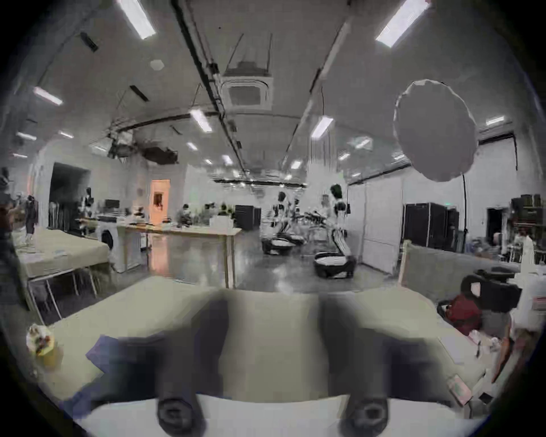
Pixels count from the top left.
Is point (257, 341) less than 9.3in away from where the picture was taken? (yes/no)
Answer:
No.
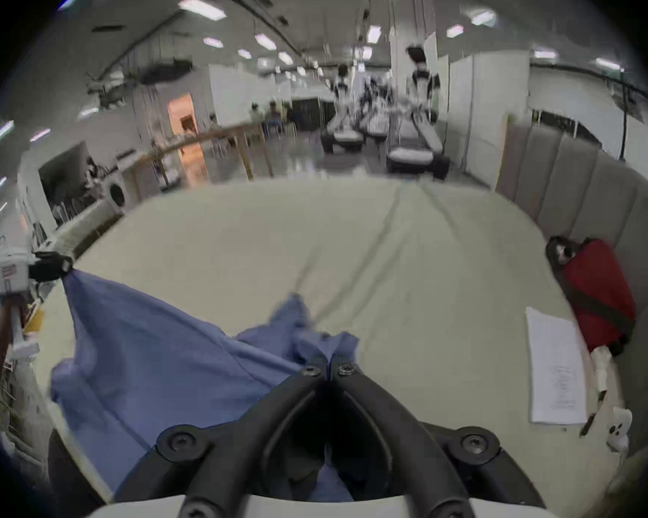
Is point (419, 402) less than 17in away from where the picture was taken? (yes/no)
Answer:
Yes.
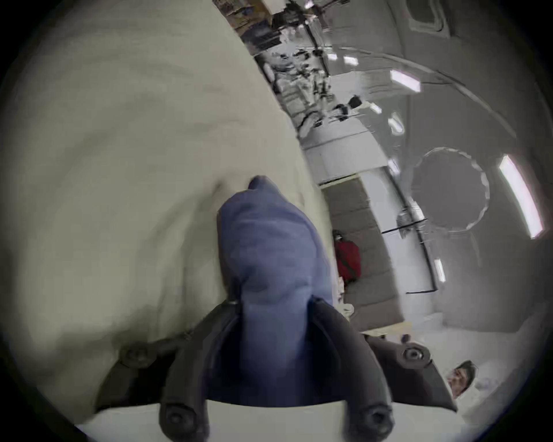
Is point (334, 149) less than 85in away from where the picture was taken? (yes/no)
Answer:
No.
